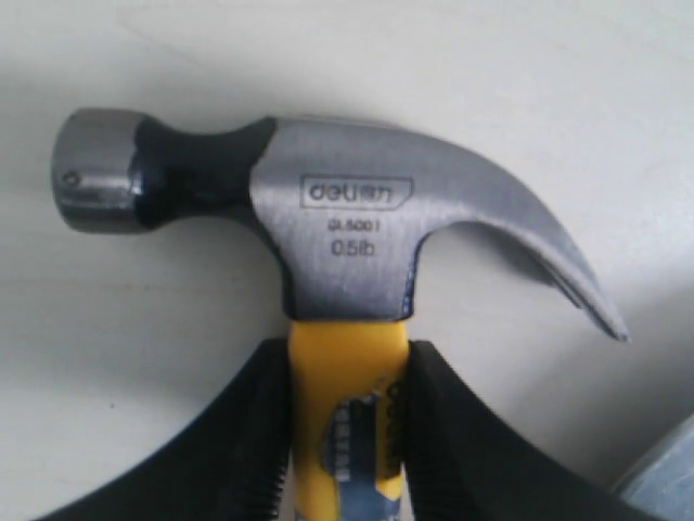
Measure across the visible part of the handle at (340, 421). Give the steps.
Actual span ≈ 2.1 cm
Edge pixels: (294, 421), (401, 421)
Span in pixels = 401 - 294 = 107 px
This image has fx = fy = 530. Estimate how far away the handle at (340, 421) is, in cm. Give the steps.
Depth = focal length × actual span / span in pixels = 530 × 2.1 / 107 = 10.4 cm
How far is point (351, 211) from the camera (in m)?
0.09
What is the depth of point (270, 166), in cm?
9.2
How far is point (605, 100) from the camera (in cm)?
11.8
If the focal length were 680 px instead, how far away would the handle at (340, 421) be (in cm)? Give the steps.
Depth = focal length × actual span / span in pixels = 680 × 2.1 / 107 = 13.3 cm
